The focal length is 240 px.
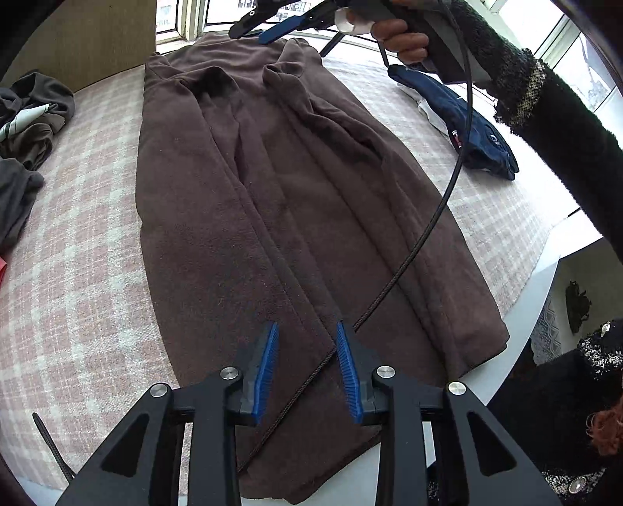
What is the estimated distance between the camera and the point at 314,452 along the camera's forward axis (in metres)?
0.10

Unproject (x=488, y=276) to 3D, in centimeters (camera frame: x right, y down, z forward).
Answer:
(20.2, 1.6, 21.4)

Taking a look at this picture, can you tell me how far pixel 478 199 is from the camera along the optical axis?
0.27 meters

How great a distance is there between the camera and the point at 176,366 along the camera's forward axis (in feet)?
0.34

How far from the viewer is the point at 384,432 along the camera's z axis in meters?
0.05

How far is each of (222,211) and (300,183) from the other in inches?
2.86

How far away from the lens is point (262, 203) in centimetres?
15.6

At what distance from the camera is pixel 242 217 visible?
0.13 m

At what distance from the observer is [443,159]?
27.8 cm

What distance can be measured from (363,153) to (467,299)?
147 millimetres

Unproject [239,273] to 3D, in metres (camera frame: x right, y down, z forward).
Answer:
(-0.037, 0.006, 0.123)

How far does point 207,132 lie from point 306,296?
0.464 feet

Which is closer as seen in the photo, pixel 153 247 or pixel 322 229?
pixel 153 247

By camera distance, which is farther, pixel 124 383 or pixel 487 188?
pixel 487 188

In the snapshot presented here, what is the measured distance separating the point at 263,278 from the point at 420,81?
43.1 cm

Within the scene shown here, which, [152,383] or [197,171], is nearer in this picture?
[152,383]

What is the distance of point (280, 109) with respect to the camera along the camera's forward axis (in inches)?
7.97
